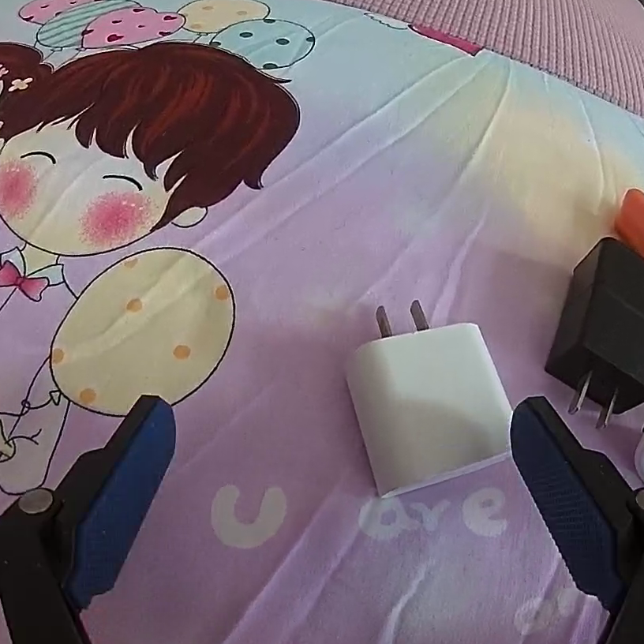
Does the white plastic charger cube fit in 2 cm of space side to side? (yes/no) No.
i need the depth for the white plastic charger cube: The picture puts the white plastic charger cube at a depth of 12.8 cm.
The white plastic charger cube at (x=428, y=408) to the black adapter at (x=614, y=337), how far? The 3D distance between the white plastic charger cube and the black adapter comes to 7.2 cm.
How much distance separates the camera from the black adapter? The range from the camera to the black adapter is 14.4 cm.
